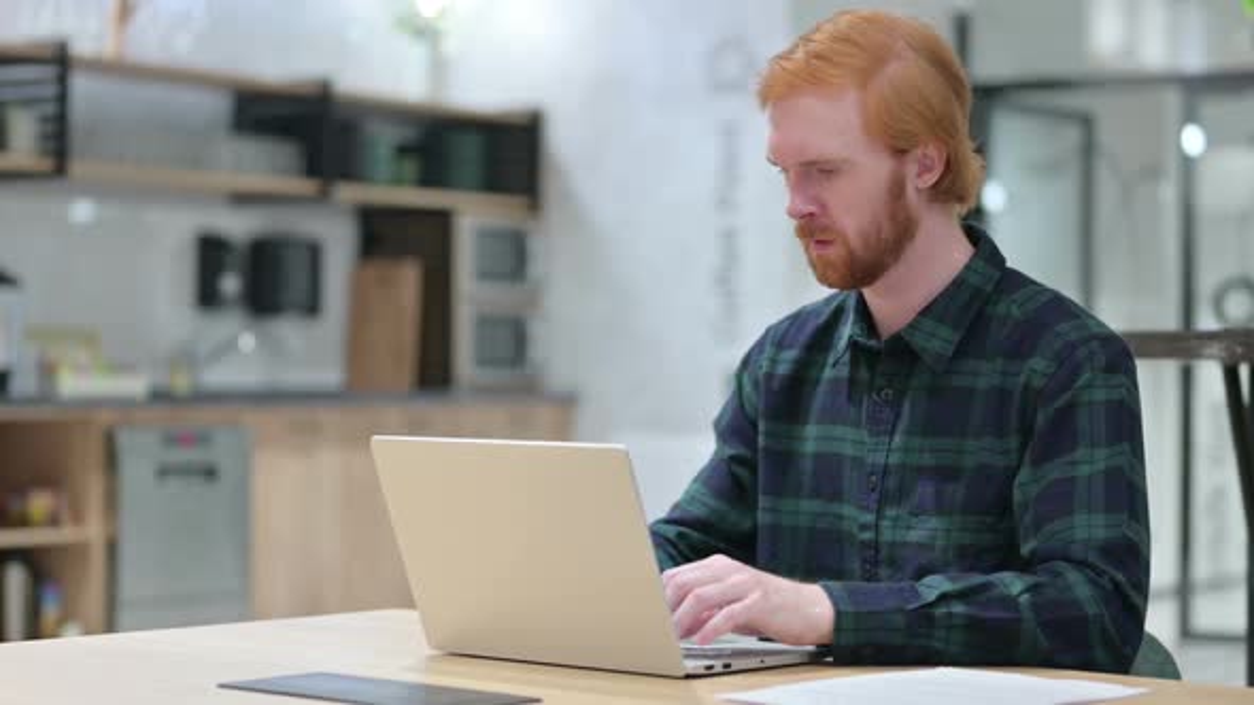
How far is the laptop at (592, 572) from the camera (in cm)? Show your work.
Opposite edges: (417, 614), (818, 652)
Actual span ≈ 34.7 cm
Span in the image = √((818 − 417)² + (652 − 614)²) = 403 px
Focal length ≈ 3270 px
Distance from the camera = focal length × actual span / span in the image = 3270 × 34.7 / 403 = 281.6 cm
